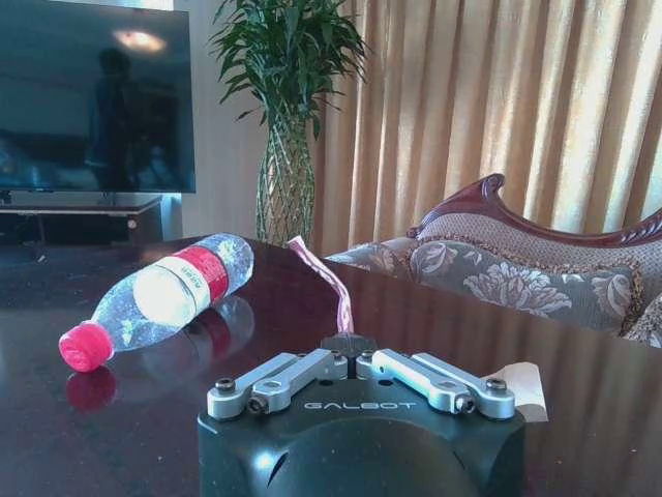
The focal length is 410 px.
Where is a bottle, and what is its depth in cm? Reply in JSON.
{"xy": [158, 298], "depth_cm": 32.9}
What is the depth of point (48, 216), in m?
2.11
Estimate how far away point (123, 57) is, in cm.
205.2
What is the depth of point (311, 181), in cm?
210.7
